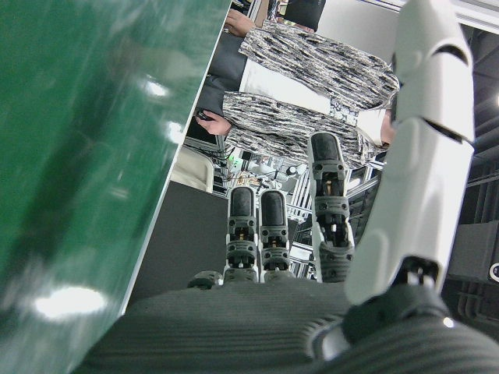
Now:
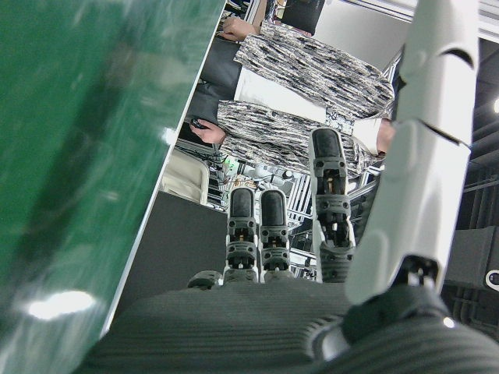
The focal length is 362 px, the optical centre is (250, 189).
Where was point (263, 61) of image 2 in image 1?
[267, 53]
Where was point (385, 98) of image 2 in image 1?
[389, 89]
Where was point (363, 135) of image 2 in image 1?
[367, 126]
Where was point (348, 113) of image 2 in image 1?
[351, 104]
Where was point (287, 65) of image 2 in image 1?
[291, 56]
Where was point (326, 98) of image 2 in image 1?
[330, 89]
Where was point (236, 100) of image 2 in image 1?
[241, 91]
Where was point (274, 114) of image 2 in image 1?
[278, 105]
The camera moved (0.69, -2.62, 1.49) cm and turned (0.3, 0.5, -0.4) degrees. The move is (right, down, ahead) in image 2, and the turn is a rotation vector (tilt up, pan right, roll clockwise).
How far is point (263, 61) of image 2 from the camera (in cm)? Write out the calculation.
Match in image 1: (267, 53)
Lens distortion: small
Without the rotation = (267, 53) rotated by (-0.3, -0.5, 0.4) degrees = (265, 55)
Shift in y = 55 - 61 = -6 px, too small to triangulate
Estimated depth ≈ 128.2 cm
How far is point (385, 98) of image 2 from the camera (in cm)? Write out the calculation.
Match in image 1: (389, 89)
Lens distortion: small
Without the rotation = (389, 89) rotated by (-0.3, -0.5, 0.4) degrees = (386, 92)
Shift in y = 92 - 98 = -6 px, too small to triangulate
Estimated depth ≈ 133.7 cm
